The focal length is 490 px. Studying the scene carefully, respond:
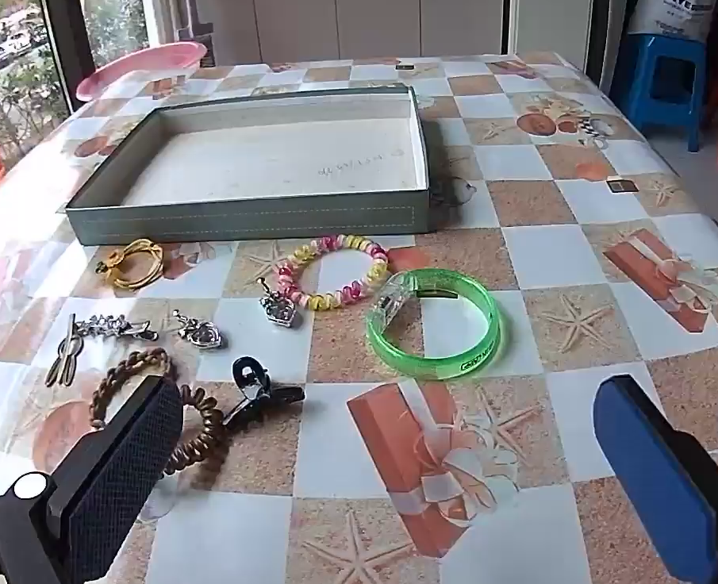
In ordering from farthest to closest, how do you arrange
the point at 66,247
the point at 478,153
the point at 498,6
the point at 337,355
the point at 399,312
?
the point at 498,6 → the point at 478,153 → the point at 66,247 → the point at 399,312 → the point at 337,355

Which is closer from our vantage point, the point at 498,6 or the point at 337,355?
the point at 337,355

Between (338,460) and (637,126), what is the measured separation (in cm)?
180.3

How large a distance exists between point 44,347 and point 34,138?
1.145 m

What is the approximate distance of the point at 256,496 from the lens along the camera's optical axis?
21.0cm

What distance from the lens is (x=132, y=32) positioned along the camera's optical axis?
147.3 centimetres

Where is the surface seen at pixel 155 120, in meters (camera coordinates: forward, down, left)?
(0.489, -0.186, 0.230)

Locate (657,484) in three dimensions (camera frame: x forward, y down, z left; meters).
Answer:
(0.074, 0.038, -0.054)

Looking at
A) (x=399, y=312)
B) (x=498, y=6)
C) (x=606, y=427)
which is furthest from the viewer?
(x=498, y=6)

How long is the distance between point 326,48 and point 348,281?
4.978 ft

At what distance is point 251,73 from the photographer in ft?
2.141

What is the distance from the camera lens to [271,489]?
21.2cm

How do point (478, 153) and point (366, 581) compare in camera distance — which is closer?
point (366, 581)

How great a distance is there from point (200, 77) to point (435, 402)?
63.4cm

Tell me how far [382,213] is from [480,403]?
0.152 metres

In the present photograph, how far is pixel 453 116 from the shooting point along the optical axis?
1.616 feet

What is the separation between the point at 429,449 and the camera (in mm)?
224

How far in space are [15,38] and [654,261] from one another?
4.703 feet

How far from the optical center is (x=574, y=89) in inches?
20.98

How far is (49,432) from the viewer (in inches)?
9.23

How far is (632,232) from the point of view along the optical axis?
325 millimetres

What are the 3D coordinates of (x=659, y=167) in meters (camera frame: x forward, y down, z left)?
(0.384, -0.111, -0.281)

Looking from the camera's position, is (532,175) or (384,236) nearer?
(384,236)
